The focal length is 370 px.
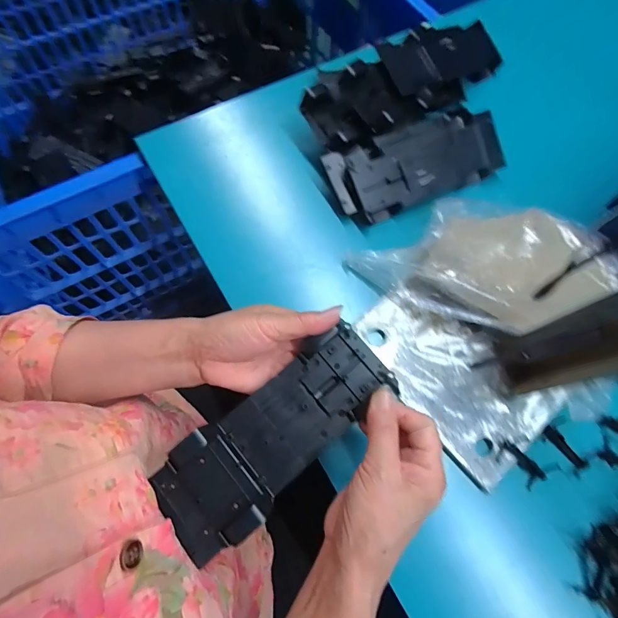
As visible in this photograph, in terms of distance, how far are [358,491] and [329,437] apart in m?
0.055

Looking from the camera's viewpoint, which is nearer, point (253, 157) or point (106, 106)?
point (253, 157)

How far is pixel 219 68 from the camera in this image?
0.814 m

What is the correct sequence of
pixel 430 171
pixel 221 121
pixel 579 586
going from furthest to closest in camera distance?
pixel 221 121 > pixel 430 171 > pixel 579 586

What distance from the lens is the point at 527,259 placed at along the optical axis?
0.385 meters

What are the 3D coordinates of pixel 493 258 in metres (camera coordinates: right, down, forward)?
(0.192, -0.052, 0.385)

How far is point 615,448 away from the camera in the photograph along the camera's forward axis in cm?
35.6

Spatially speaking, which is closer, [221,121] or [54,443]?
[54,443]

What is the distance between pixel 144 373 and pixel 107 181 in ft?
0.967

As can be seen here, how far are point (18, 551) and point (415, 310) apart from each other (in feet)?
1.156

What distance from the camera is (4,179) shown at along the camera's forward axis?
0.824m

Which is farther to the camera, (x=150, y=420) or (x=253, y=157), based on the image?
(x=253, y=157)

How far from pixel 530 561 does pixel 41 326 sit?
0.465m

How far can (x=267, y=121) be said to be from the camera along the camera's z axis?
464 millimetres

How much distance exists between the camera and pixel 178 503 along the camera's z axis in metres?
0.267

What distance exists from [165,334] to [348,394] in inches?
6.08

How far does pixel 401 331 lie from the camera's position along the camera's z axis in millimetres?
384

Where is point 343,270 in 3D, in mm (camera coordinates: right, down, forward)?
(39, -43, 415)

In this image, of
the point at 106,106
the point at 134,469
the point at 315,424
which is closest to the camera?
the point at 134,469

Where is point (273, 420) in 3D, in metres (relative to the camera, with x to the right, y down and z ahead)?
(-0.027, 0.086, 0.284)

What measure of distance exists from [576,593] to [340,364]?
0.286m

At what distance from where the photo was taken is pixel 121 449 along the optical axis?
0.245 m

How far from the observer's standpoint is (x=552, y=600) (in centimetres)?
31.7
